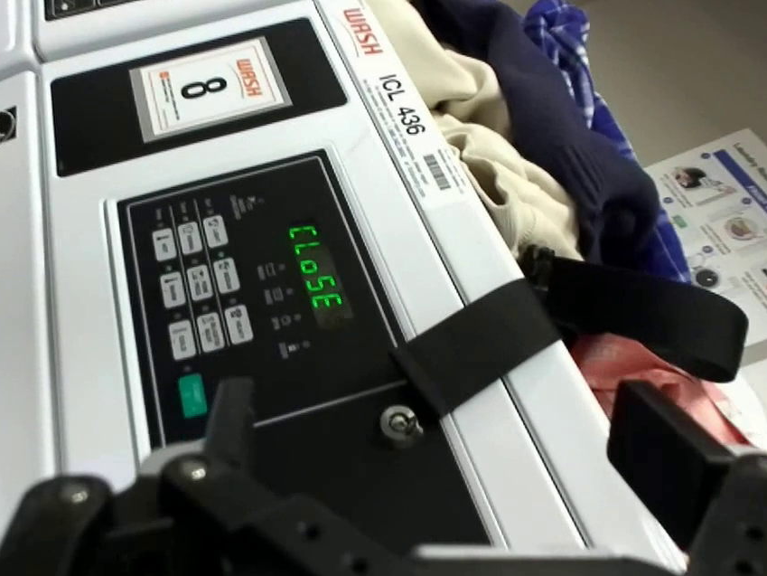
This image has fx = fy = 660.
How wide is the black strap from the gripper's point of view? Report lengths in m. Answer in JSON.
=> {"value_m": 0.039}
